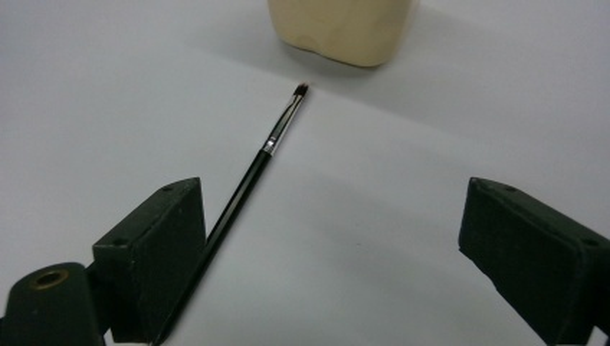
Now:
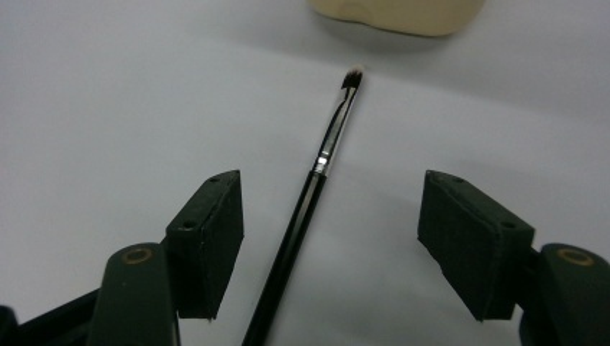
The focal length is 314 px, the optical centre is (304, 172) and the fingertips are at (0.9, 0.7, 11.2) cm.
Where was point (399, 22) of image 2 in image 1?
[339, 53]
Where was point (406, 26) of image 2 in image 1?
[344, 57]
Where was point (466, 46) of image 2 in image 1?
[388, 77]
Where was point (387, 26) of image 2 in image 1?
[332, 56]
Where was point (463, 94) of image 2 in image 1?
[381, 109]
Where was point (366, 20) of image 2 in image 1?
[316, 50]
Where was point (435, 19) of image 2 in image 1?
[362, 53]
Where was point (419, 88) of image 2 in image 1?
[350, 102]
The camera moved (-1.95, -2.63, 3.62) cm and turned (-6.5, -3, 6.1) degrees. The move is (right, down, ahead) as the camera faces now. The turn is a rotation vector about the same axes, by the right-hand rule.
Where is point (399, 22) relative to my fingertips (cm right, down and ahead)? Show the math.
In image 1: (339, 53)
Lens distortion: small
Without the rotation = (339, 53) rotated by (6.5, 3, -6.1) degrees = (342, 5)
Disparity in x = 342 - 399 = -57 px
Pixels from centre = 342 - 304 = 38 px
Depth = (focal length * move right - pixels from centre * move ahead) / disparity = (314 * (-1.95) - 38 * 3.62) / (-57) = (-612.3 - 137.56) / (-57) = -749.86 / (-57) = 13.2 cm
Right of the camera = (x - centre x) * depth / focal length = (399 - 304) * 13.2 / 314 = 4.0 cm
Down from the camera = (y - centre y) * depth / focal length = (22 - 172) * 13.2 / 314 = -6.3 cm
From the fingertips = (right, down, depth) - fingertips = (4.0, -6.3, 13.2) - (0.9, 0.7, 11.2) = (3.1, -7.0, 2.0) cm
Between the fingers? no
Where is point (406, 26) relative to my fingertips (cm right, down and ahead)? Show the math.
In image 1: (344, 57)
Lens distortion: small
Without the rotation = (344, 57) rotated by (6.5, 3, -6.1) degrees = (348, 9)
Disparity in x = 348 - 406 = -58 px
Pixels from centre = 348 - 304 = 44 px
Depth = (focal length * move right - pixels from centre * move ahead) / disparity = (314 * (-1.95) - 44 * 3.62) / (-58) = (-612.3 - 159.28) / (-58) = -771.58 / (-58) = 13.3 cm
Right of the camera = (x - centre x) * depth / focal length = (406 - 304) * 13.3 / 314 = 4.3 cm
Down from the camera = (y - centre y) * depth / focal length = (26 - 172) * 13.3 / 314 = -6.2 cm
From the fingertips = (right, down, depth) - fingertips = (4.3, -6.2, 13.3) - (0.9, 0.7, 11.2) = (3.4, -6.9, 2.1) cm
Between the fingers? no
